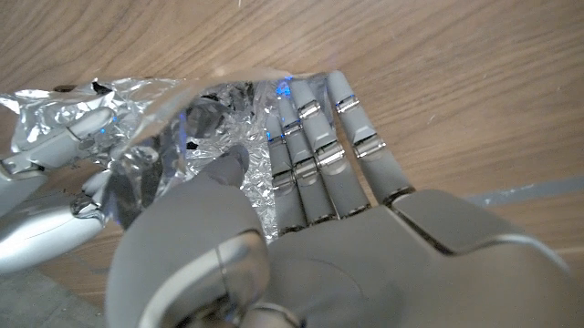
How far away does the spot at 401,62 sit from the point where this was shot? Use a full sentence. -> From the viewpoint of this photo, the spot at 401,62 is 15.5 cm away.
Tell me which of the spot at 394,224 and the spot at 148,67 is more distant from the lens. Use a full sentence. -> Measured from the camera, the farther of the spot at 394,224 and the spot at 148,67 is the spot at 148,67.
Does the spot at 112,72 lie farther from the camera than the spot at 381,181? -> yes
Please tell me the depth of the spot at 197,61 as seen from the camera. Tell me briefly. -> The spot at 197,61 is at a depth of 18.4 cm.
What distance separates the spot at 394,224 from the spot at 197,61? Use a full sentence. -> The direct distance between the spot at 394,224 and the spot at 197,61 works out to 19.7 cm.
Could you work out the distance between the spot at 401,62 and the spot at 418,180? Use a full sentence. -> In the real scene, the spot at 401,62 and the spot at 418,180 are separated by 10.9 cm, point to point.
